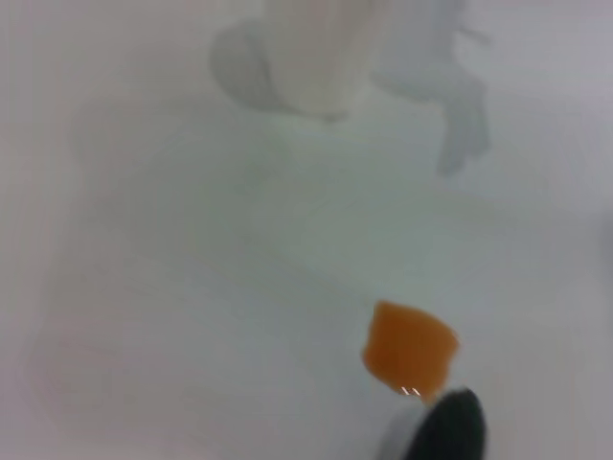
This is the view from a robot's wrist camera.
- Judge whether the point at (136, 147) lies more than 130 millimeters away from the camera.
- Yes.
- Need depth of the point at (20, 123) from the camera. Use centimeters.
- 28.0 centimeters.
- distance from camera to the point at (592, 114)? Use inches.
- 13.4 inches.
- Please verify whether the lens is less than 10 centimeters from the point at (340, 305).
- No.
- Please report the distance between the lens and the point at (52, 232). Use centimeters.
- 25.5 centimeters.
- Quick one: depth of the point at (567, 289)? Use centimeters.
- 27.8 centimeters.
